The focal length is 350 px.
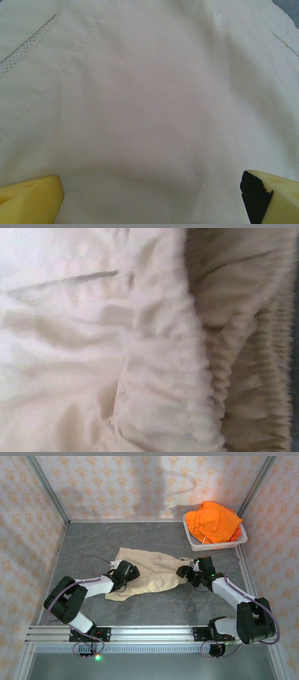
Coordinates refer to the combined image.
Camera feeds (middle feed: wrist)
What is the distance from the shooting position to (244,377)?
95mm

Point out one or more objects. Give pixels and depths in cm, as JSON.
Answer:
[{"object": "gathered waistband", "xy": [213, 441], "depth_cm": 6.6}]

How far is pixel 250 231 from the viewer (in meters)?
0.09

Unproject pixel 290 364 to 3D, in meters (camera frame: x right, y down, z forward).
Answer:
(0.054, 0.009, 0.131)

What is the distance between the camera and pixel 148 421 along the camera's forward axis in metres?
0.07

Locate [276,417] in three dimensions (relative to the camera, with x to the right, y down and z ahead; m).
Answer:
(0.034, 0.021, 0.093)

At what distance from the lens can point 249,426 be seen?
9.2 centimetres

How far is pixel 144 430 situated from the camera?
77mm

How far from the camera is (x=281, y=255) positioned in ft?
0.28

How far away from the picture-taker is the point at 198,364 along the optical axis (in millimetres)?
67

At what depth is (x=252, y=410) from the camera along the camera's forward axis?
94 mm
